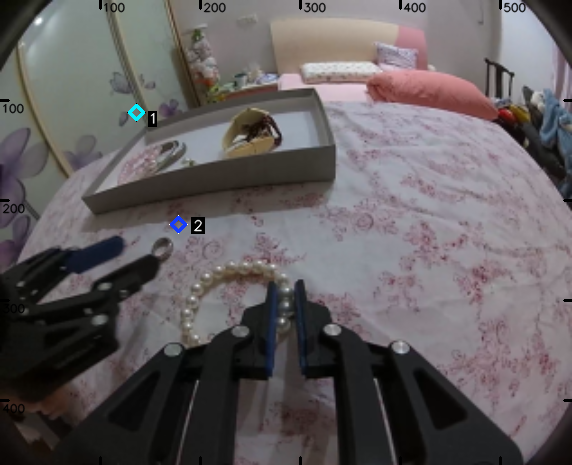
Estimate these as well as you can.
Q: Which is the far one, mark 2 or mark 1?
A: mark 1
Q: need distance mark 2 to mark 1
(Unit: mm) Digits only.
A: 1526
